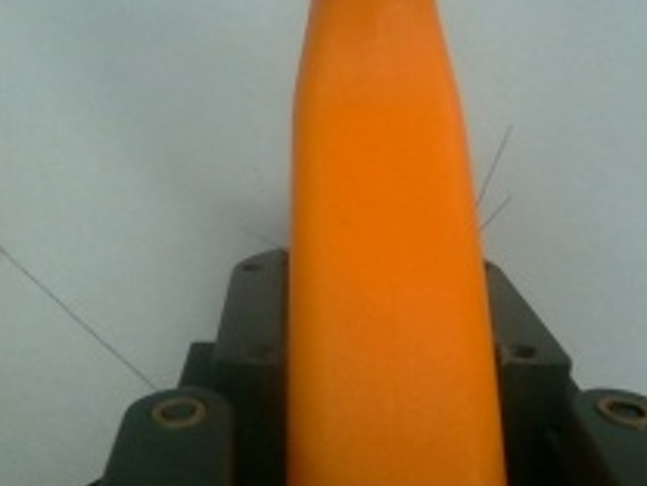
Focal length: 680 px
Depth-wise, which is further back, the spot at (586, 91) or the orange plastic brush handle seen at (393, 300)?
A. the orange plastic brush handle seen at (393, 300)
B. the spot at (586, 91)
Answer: B.
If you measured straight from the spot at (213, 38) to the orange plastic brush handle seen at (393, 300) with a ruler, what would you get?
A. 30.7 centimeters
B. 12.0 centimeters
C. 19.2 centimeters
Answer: B.
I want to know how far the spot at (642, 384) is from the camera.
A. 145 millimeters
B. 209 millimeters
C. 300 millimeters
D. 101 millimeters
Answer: A.
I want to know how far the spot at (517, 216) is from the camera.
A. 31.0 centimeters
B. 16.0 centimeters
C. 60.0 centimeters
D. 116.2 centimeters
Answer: B.
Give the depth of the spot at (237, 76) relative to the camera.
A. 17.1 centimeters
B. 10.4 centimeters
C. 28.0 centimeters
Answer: A.
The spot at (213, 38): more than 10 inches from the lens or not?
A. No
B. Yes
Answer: A.
